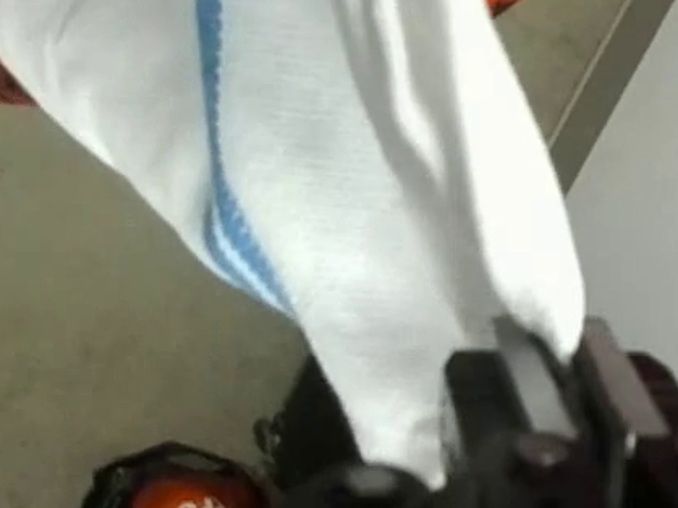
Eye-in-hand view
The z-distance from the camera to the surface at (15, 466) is 1.953 m.
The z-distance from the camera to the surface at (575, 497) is 0.120 m.
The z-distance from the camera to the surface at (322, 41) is 0.173 m.
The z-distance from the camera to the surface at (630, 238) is 1.958 m.
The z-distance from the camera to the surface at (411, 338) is 0.172 m.
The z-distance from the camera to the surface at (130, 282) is 1.897 m.
